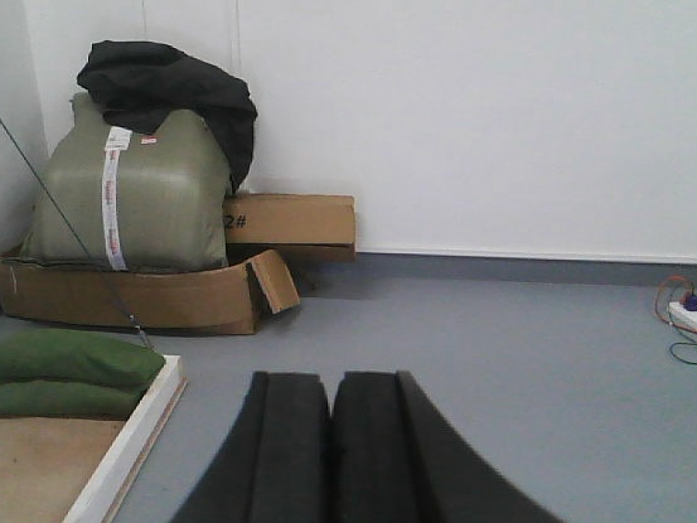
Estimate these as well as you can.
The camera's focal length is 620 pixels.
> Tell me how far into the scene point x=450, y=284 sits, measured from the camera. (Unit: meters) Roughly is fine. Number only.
2.48
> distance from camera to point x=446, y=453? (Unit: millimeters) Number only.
102
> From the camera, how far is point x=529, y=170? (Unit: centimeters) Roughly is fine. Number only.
234
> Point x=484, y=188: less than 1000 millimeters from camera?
no
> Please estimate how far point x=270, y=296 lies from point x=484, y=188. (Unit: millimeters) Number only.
938
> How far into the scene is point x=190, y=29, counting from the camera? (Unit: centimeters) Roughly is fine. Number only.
224
